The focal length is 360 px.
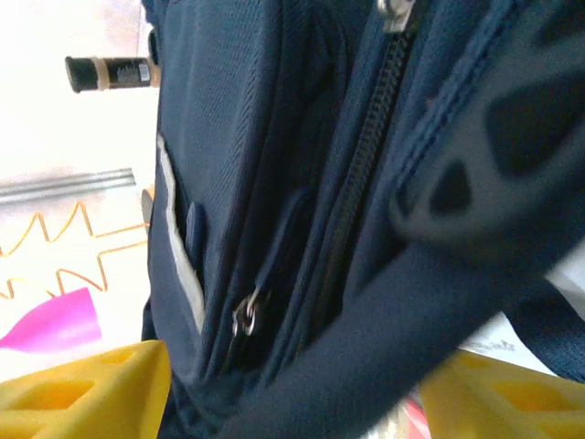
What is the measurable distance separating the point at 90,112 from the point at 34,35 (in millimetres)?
174

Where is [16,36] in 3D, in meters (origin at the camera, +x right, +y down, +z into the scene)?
(-0.344, -0.233, 0.446)

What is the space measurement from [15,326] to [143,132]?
0.35 metres

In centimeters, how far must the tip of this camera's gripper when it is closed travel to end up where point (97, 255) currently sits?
60.1

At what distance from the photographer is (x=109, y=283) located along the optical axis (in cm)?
59.5

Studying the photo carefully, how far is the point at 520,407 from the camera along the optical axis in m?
0.07

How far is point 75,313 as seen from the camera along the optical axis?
0.50 metres

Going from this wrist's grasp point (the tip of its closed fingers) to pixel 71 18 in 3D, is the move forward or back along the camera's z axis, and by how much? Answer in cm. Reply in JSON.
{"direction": "forward", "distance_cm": 36.1}

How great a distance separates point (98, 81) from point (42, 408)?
45.6 centimetres

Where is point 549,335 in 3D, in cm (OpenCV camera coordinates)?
(9.9, 4.3, 13.7)

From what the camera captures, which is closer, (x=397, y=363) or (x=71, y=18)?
(x=397, y=363)

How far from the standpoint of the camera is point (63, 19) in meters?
0.45

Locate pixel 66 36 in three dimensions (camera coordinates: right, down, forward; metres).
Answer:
(-0.300, -0.247, 0.473)

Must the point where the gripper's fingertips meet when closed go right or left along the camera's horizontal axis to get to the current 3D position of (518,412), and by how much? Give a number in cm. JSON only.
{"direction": "right", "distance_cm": 3.7}

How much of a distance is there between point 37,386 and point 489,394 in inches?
3.35

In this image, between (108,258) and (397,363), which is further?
(108,258)

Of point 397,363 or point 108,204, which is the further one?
point 108,204

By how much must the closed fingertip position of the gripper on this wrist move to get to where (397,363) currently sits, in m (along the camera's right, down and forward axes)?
(0.018, -0.011, -0.030)

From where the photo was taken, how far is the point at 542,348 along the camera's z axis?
5.51 inches

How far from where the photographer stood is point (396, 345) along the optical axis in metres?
0.06

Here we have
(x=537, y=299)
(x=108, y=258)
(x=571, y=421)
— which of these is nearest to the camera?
(x=571, y=421)

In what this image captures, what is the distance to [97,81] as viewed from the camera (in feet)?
1.41

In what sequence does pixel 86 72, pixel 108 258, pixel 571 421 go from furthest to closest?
pixel 108 258 > pixel 86 72 > pixel 571 421

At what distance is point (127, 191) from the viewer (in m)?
0.85

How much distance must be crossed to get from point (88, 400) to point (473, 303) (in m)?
0.07

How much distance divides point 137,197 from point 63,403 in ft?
2.79

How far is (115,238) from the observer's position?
2.030 ft
